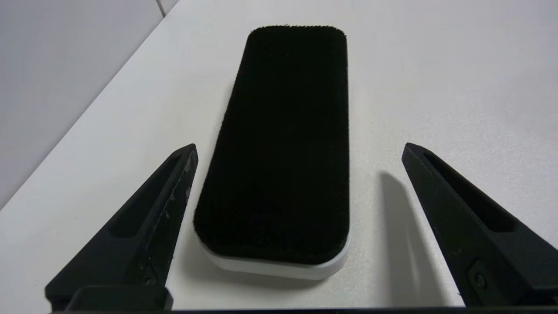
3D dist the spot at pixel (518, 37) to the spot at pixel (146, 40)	0.257 meters
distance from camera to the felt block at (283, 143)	0.113 meters
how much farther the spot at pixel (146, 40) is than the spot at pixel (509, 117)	0.063 meters
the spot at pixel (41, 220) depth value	0.136 meters
